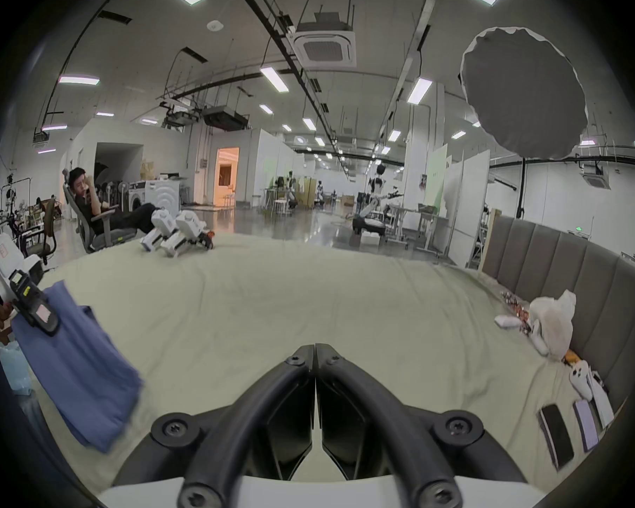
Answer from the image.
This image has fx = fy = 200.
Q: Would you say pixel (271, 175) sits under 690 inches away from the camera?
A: yes
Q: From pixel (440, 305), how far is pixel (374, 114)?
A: ~319.2 inches
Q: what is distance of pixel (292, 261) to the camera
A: ~30.9 inches
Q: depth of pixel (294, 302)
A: ~19.3 inches
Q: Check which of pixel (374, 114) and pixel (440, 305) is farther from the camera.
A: pixel (374, 114)
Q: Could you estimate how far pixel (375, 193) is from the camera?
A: ~150.7 inches
